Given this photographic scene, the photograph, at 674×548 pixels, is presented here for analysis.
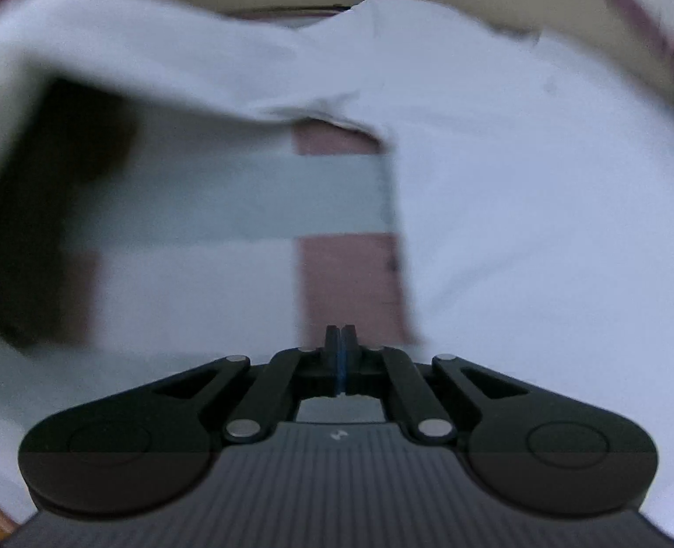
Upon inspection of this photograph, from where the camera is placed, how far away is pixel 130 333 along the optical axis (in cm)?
17.0

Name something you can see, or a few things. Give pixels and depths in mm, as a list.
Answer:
- sheet [245, 196]: 201 mm
- shirt [508, 183]: 213 mm

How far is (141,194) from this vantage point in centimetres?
20.0

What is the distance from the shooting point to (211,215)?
196 millimetres

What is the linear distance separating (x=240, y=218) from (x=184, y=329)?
75 millimetres

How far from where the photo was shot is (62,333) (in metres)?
0.17

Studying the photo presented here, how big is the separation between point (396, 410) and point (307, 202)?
5.87 inches

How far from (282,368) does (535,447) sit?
7.3 centimetres

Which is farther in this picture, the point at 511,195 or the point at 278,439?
the point at 511,195

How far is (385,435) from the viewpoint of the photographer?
62 millimetres

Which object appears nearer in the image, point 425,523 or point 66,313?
point 425,523

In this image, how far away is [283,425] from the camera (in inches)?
2.56

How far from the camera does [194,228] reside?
193mm

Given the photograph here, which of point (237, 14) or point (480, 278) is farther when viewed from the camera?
point (237, 14)

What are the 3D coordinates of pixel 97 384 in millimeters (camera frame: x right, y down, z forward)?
(-154, 71, 160)

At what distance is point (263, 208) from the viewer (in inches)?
7.81

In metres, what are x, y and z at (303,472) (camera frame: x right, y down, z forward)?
(-0.006, 0.036, 0.051)

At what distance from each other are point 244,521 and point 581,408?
77mm
